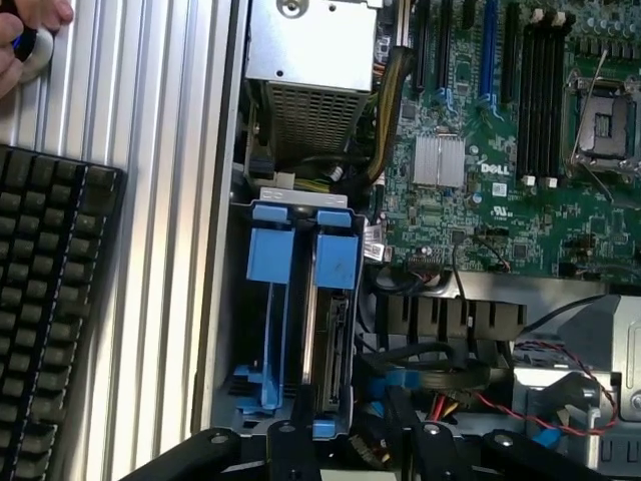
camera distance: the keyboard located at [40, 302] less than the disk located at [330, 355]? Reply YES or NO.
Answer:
NO
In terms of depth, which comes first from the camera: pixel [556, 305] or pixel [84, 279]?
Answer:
pixel [84, 279]
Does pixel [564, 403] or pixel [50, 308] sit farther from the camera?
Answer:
pixel [50, 308]
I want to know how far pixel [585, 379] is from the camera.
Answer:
8.3 inches
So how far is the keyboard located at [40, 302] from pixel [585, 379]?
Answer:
14.8 inches
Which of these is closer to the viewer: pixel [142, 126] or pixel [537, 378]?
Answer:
pixel [537, 378]
